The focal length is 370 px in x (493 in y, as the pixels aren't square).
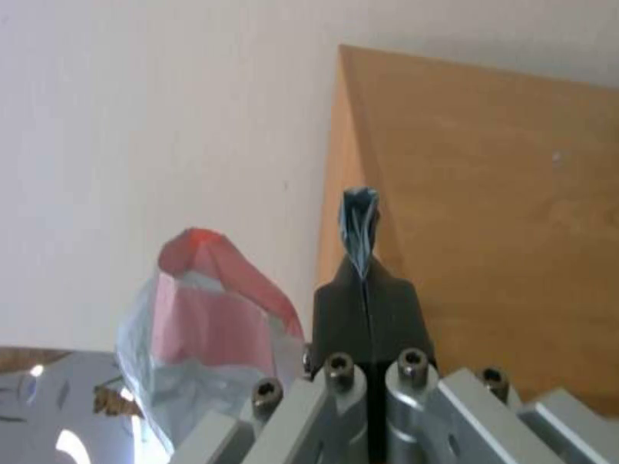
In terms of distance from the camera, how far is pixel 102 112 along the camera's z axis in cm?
45.4

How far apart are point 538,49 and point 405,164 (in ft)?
0.97

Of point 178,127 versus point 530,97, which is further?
point 178,127

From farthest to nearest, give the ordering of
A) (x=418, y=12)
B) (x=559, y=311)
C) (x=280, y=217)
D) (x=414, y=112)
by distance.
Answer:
(x=280, y=217) > (x=418, y=12) > (x=414, y=112) > (x=559, y=311)

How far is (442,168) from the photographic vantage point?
24.5 cm

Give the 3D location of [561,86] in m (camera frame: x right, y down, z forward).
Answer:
(0.284, -0.123, 0.406)

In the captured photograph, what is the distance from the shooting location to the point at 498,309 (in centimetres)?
16.4

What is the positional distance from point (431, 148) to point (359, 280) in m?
0.16

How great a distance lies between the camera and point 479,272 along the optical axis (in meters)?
0.18

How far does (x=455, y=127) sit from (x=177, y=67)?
308mm

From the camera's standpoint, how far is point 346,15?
0.41 m

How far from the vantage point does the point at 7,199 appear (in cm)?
50.5

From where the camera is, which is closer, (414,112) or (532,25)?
(414,112)

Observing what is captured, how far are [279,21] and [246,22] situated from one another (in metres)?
0.04

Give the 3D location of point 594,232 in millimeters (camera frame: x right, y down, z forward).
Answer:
(169, 0, 212)

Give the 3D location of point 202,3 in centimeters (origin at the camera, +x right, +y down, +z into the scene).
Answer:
(-11.2, -18.0, 40.2)

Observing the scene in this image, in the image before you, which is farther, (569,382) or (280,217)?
(280,217)

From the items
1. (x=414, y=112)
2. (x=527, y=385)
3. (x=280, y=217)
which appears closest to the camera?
(x=527, y=385)

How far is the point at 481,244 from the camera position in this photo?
0.19 metres

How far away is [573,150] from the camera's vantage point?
0.951ft

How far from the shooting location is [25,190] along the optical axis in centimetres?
50.0

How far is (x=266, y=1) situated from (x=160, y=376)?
34.7 cm

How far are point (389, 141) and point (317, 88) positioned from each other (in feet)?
0.66
